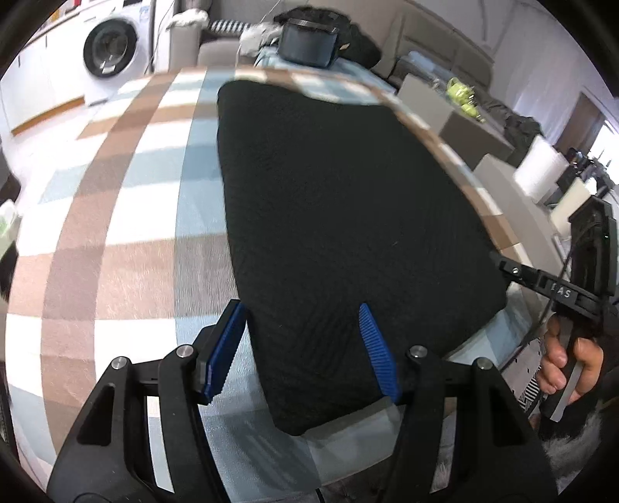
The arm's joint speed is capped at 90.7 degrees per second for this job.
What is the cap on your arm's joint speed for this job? 90.7 degrees per second
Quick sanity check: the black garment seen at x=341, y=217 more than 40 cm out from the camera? nope
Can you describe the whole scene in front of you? You are looking down at a table with a checked cloth, where a piece of dark fabric is spread out. A person's hand holds another gripper device at the right, next to some white rolls. In the background there are a front-loading washing machine, a dark pot-like container and a grey sofa.
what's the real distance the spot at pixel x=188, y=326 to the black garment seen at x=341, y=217 roughly 14.8 cm
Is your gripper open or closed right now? Your gripper is open.
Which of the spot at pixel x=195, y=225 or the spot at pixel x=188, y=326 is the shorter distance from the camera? the spot at pixel x=188, y=326
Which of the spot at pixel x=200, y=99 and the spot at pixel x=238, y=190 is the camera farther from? the spot at pixel x=200, y=99
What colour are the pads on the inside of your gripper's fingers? The pads are blue.
